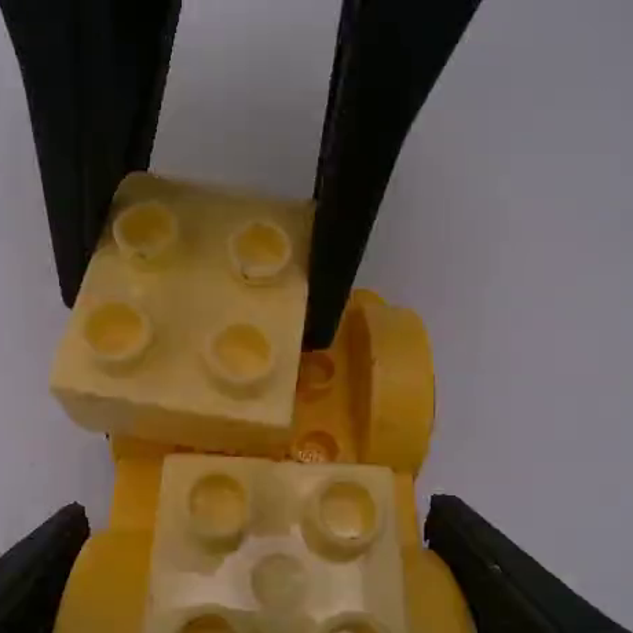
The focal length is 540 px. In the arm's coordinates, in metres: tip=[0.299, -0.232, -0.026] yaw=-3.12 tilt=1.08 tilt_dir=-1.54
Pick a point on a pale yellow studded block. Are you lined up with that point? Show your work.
Pale yellow studded block: pixel (277, 582)
Going straight down, the gripper lands at: (260, 530)
Error right in the picture ~ 0.003 m
Error up in the picture ~ -0.014 m
Picture right, in the arm's axes = (cos(yaw), sin(yaw)) = (cos(-3.12), sin(-3.12)) = (-1.000, -0.022)
Picture up, in the arm's axes = (-sin(yaw), cos(yaw)) = (0.022, -1.000)
Move = error right * picture right + error up * picture up = 0.003 * (-1.000, -0.022) + (-0.014) * (0.022, -1.000) = (-0.003, 0.014) m
Target = tip + move = (0.299, -0.232) + (-0.003, 0.014) = (0.296, -0.218) m
Length of the move = sqrt((-0.003)**2 + 0.014**2) = 0.014 m
Lined up (within 0.02 m)? 0.014 < 0.02, so yes
